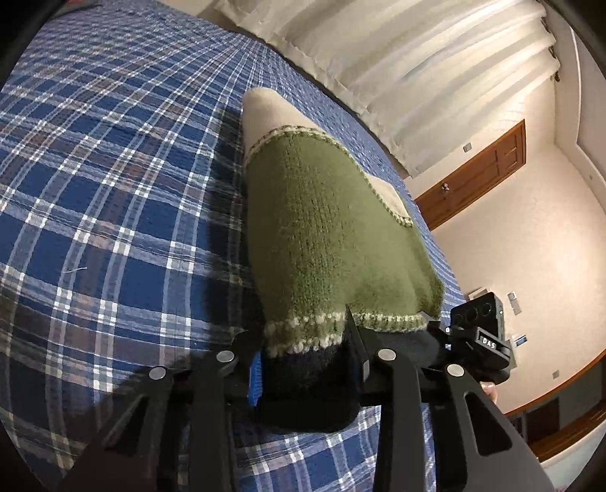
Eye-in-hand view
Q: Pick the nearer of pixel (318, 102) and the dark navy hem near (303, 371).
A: Looks like the dark navy hem near (303, 371).
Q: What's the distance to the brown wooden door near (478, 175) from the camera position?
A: Depth: 161.1 cm.
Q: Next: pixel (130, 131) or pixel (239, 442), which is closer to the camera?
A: That's pixel (239, 442).
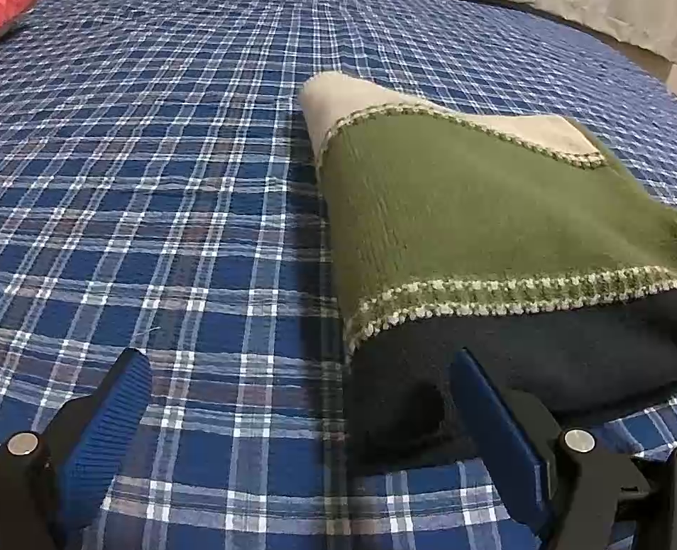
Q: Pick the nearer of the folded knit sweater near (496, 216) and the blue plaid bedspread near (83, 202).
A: Looks like the folded knit sweater.
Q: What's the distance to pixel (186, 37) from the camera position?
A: Depth: 50.9 cm.
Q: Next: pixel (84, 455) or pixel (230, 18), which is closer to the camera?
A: That's pixel (84, 455).
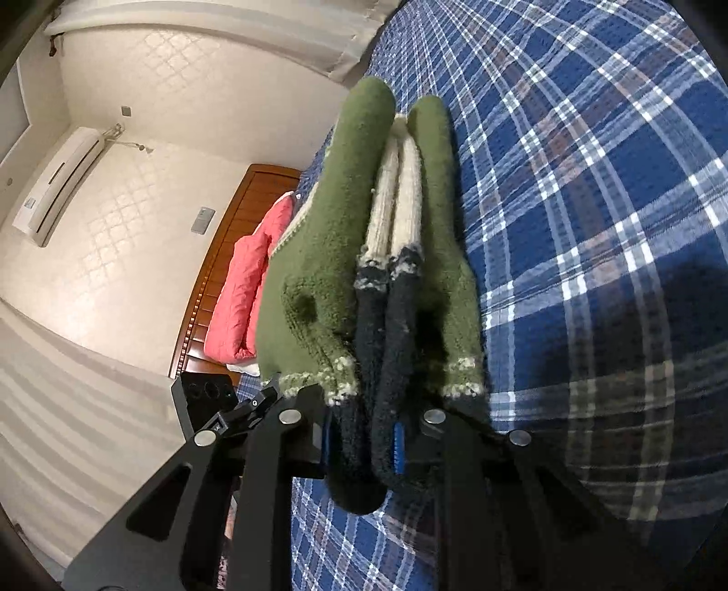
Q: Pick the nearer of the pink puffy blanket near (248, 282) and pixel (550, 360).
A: Looks like pixel (550, 360).
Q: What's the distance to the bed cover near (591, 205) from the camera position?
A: Depth: 7.2 cm.
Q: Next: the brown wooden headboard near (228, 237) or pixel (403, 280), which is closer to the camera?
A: That's pixel (403, 280).
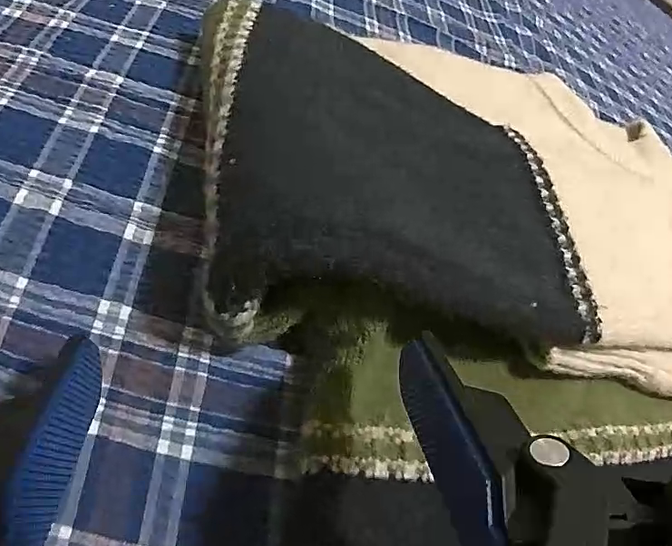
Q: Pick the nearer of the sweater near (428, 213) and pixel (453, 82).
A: Looks like the sweater near (428, 213).
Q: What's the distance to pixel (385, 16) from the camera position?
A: Depth: 32.1 cm.
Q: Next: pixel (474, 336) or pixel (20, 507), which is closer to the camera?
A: That's pixel (20, 507).
